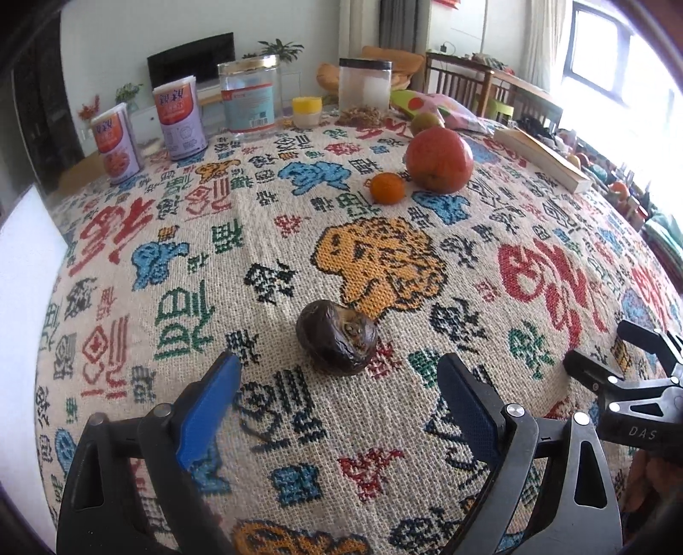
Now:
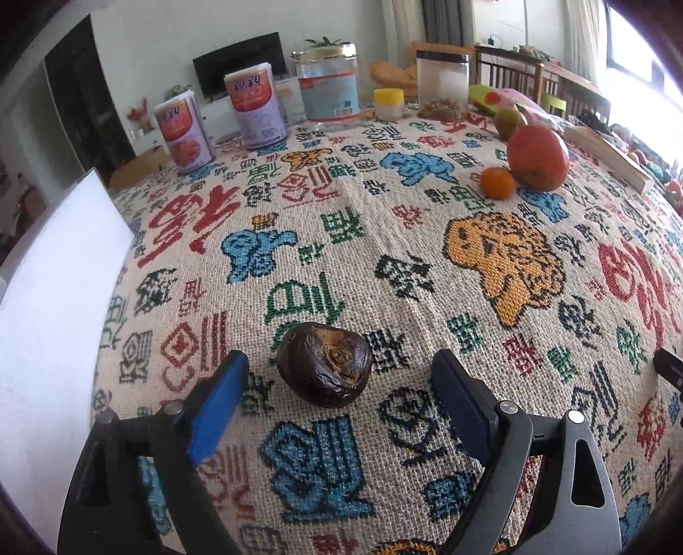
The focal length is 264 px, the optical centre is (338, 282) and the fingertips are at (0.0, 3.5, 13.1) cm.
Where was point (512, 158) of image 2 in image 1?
[409, 162]
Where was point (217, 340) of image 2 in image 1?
[121, 339]
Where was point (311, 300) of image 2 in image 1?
[190, 305]
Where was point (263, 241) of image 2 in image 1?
[163, 252]
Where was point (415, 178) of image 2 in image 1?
[306, 187]
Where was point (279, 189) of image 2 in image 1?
[186, 202]
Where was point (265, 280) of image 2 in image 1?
[159, 288]
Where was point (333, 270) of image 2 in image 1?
[211, 278]
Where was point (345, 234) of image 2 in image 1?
[228, 244]
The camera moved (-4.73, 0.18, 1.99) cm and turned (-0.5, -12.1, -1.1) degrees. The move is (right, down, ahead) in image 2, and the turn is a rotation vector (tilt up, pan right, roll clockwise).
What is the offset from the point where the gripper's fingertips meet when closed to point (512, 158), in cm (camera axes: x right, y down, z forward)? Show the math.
Match in image 1: (409, 162)
Lens distortion: too large to triangulate
Estimated depth ≈ 18.5 cm
Right of the camera ≈ 16.2 cm
Down from the camera ≈ -11.5 cm
Offset = (right, down, depth) - fingertips = (16.2, -11.5, 18.5) - (0.0, 3.5, 13.1) = (16.2, -15.0, 5.4) cm
If I closed now, would that point be between the fingertips? no
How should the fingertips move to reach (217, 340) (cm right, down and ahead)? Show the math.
Match in image 1: (121, 339)
Lens distortion: too large to triangulate
Estimated depth ≈ 13.9 cm
Right of the camera ≈ -7.0 cm
Down from the camera ≈ 3.3 cm
Offset = (right, down, depth) - fingertips = (-7.0, 3.3, 13.9) - (0.0, 3.5, 13.1) = (-7.0, -0.2, 0.8) cm
If I closed now, would that point be between the fingertips? no
